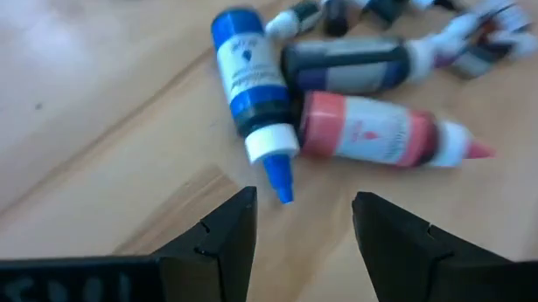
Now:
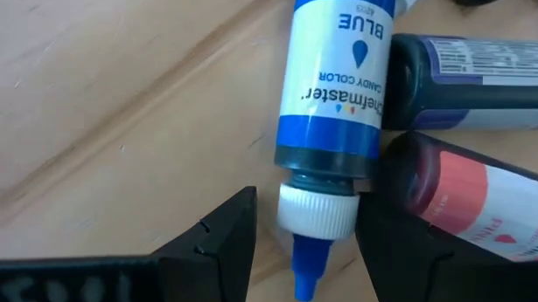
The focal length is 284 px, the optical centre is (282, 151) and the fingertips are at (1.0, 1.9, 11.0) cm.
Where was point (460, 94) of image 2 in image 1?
[317, 62]
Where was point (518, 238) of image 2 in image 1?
[379, 134]
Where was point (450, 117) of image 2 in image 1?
[320, 77]
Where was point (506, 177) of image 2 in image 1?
[357, 101]
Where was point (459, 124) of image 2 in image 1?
[327, 81]
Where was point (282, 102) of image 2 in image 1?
[227, 96]
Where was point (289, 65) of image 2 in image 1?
[223, 77]
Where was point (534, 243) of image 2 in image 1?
[392, 136]
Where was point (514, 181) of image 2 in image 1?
[363, 101]
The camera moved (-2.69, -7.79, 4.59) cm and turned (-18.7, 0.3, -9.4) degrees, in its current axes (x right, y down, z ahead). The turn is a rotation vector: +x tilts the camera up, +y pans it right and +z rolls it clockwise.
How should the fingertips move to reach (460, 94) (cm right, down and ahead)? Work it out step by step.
Match in image 1: (317, 62)
Lens distortion: small
Without the rotation = (317, 62) rotated by (18.7, -0.3, 9.4) degrees = (347, -47)
Shift in y = -47 − 94 = -141 px
Pixels from centre = -47 − 151 = -198 px
Depth = (focal length × move down − pixels from centre × move ahead) ÷ shift = (284 × (-7.79) − (-198) × 4.59) ÷ (-141) = (-2212.36 − (-908.82)) ÷ (-141) = -1303.54 ÷ (-141) = 9.2 cm
Right of the camera = (x − centre x) × depth ÷ focal length = (460 − 282) × 9.2 ÷ 284 = 5.8 cm
Down from the camera = (y − centre y) × depth ÷ focal length = (94 − 151) × 9.2 ÷ 284 = -1.8 cm
Offset = (right, down, depth) − fingertips = (5.8, -1.8, 9.2) − (1.0, 1.9, 11.0) = (4.8, -3.7, -1.8) cm
Between the fingers? no
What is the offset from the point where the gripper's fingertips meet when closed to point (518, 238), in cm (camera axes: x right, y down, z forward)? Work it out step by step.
Match in image 1: (379, 134)
Lens distortion: small
Without the rotation = (379, 134) rotated by (18.7, -0.3, 9.4) degrees = (393, 54)
Shift in y = 54 − 238 = -184 px
Pixels from centre = 54 − 151 = -97 px
Depth = (focal length × move down − pixels from centre × move ahead) ÷ shift = (284 × (-7.79) − (-97) × 4.59) ÷ (-184) = (-2212.36 − (-445.23)) ÷ (-184) = -1767.13 ÷ (-184) = 9.6 cm
Right of the camera ≈ 8.1 cm
Down from the camera ≈ 3.0 cm
Offset = (right, down, depth) − fingertips = (8.1, 3.0, 9.6) − (1.0, 1.9, 11.0) = (7.1, 1.1, -1.4) cm
Between the fingers? no
